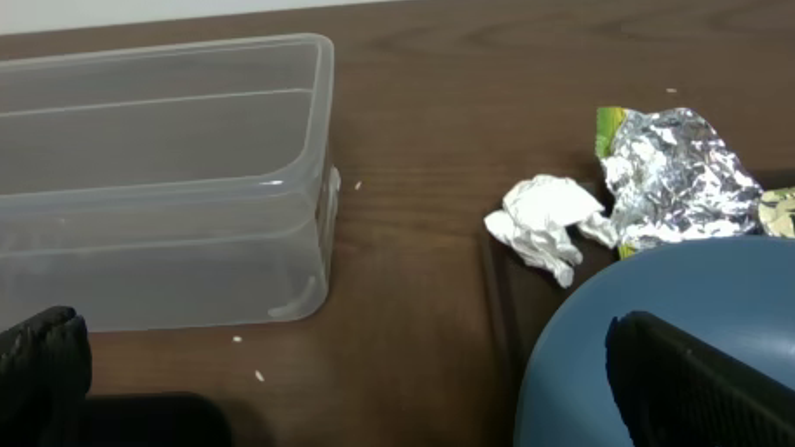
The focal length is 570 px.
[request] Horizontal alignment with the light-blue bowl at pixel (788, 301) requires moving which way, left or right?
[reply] right
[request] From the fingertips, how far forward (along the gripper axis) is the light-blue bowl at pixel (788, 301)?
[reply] 0.101m
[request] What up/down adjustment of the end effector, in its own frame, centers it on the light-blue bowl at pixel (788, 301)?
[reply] down: 0.081m
